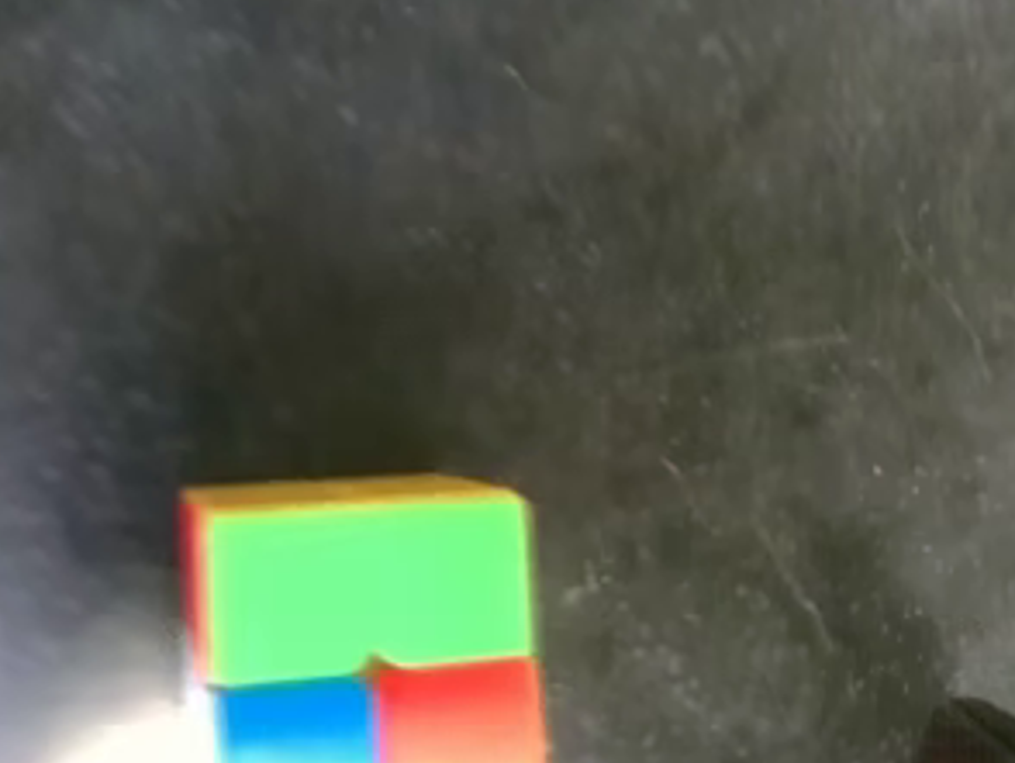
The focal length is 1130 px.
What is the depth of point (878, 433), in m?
0.24
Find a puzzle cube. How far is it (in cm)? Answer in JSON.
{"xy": [360, 578], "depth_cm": 16.9}
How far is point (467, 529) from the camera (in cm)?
17.3
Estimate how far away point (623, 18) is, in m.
0.24
